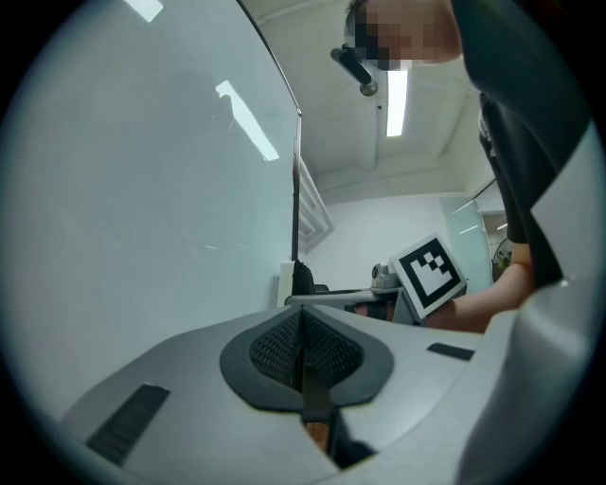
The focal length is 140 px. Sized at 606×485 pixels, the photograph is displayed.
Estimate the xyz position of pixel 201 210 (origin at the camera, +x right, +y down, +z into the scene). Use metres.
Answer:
(-0.080, -0.023, 0.097)

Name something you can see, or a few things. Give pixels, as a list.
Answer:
- whiteboard [142, 190]

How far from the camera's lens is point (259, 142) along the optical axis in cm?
17.8

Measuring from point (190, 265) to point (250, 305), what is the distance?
82 millimetres

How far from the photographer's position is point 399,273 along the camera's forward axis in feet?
0.384

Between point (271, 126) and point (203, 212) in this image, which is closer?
point (203, 212)

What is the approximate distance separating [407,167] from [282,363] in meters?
3.470

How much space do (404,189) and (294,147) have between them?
2.846 m

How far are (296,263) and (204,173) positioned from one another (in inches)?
5.44

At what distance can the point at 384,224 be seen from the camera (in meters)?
2.270

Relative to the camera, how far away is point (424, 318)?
9.9cm

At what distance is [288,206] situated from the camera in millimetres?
259

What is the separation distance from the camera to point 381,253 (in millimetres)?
2174

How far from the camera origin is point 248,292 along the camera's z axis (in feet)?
0.476

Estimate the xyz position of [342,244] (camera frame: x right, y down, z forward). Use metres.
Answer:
(0.698, 0.080, 2.489)

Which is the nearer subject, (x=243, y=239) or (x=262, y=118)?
(x=243, y=239)

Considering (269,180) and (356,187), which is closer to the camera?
(269,180)

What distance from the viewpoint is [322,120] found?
1.753m
